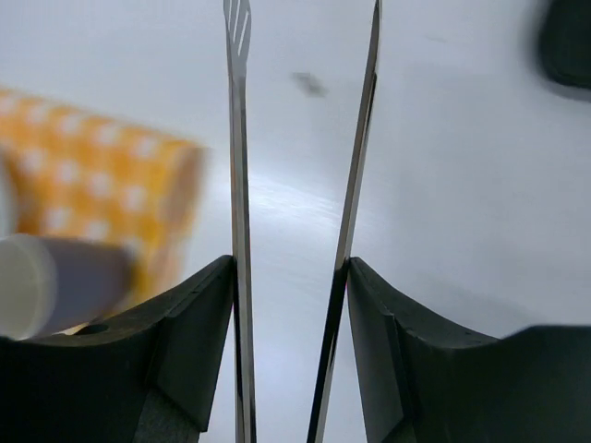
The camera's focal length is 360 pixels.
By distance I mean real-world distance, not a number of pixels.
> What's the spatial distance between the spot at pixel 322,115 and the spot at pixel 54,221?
Approx. 12.1 inches.
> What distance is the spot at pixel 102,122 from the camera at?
Approx. 14.6 inches.
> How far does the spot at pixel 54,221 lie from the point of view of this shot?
Approx. 15.2 inches.
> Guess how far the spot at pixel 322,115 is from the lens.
Approx. 12.7 inches.
